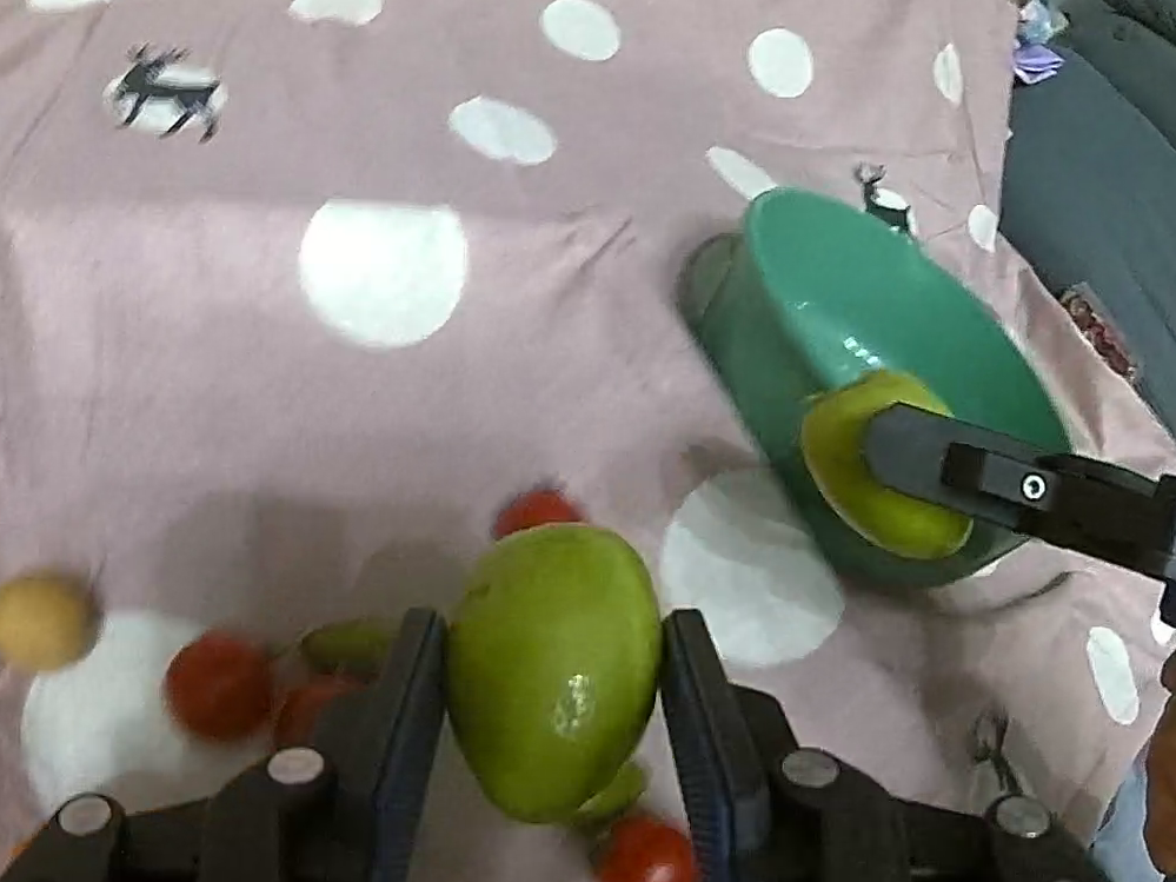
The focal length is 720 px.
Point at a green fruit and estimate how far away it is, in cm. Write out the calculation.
Pixel: (556, 638)
Edges: (447, 673), (656, 673)
Span in the image = 656 − 447 = 209 px
Physical span ≈ 3.2 cm
Distance from the camera = focal length × physical span ÷ span in the image = 720 × 3.2 ÷ 209 = 11.0 cm
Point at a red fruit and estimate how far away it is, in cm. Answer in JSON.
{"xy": [216, 676], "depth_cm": 15.5}
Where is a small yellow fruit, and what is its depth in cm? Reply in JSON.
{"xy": [39, 623], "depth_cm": 14.2}
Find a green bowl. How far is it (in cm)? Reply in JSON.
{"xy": [810, 298], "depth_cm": 38.2}
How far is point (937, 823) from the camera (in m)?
0.070
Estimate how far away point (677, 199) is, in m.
0.443
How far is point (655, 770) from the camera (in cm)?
20.3
